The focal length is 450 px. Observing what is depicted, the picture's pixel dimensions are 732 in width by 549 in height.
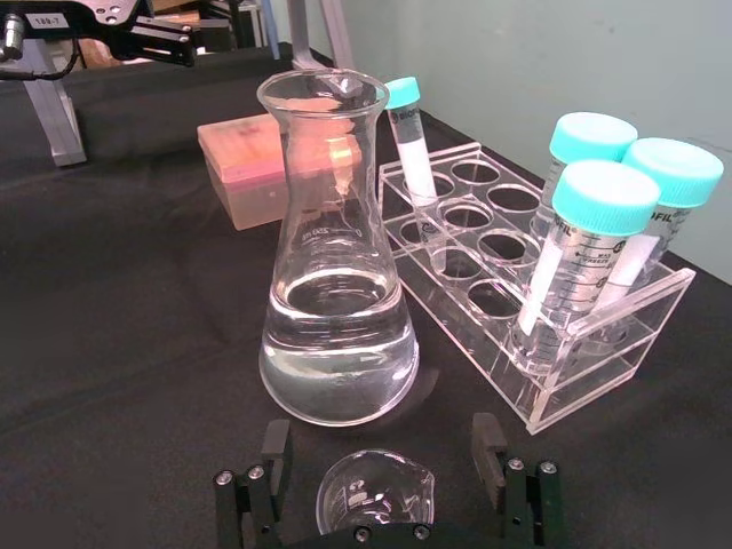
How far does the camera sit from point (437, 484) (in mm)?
199

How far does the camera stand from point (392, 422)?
8.75 inches

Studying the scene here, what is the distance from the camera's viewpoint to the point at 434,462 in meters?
0.207

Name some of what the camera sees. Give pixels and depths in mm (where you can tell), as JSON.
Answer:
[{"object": "flask", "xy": [339, 286], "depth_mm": 183}, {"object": "beaker", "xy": [375, 495]}]

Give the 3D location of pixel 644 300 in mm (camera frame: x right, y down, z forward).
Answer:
(118, 11, 188)

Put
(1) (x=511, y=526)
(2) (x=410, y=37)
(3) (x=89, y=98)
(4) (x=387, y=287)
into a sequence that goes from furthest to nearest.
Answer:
(2) (x=410, y=37)
(3) (x=89, y=98)
(4) (x=387, y=287)
(1) (x=511, y=526)

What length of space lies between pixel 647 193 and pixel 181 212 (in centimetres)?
31.9

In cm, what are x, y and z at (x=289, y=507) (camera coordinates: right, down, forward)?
(-3.2, 9.9, 19.2)

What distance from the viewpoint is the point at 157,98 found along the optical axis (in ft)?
1.766

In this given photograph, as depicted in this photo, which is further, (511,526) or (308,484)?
(308,484)

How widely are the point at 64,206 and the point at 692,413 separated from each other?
0.451 m

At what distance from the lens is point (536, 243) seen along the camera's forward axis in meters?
0.223

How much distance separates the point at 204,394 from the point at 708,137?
59.0cm

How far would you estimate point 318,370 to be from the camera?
0.200 m

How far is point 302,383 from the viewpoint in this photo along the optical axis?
204 mm

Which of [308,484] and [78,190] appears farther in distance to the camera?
[78,190]

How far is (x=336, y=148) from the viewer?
5.67 inches

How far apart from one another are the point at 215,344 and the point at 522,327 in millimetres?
167
